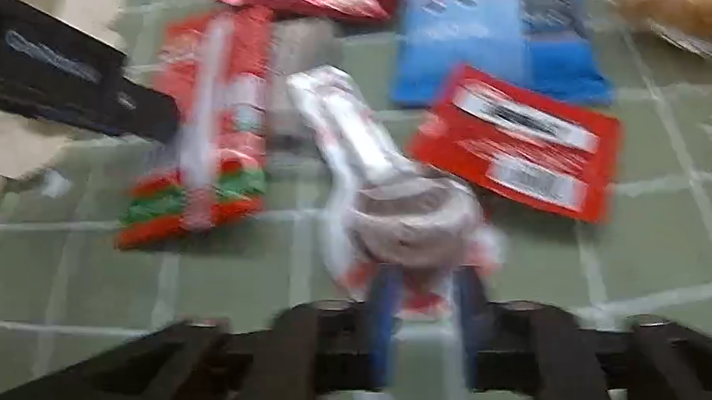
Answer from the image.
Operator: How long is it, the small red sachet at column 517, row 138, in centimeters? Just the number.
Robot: 7.6
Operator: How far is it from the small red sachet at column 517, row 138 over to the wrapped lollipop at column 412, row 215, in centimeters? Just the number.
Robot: 5.4
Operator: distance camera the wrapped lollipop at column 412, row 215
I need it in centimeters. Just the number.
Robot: 20.1
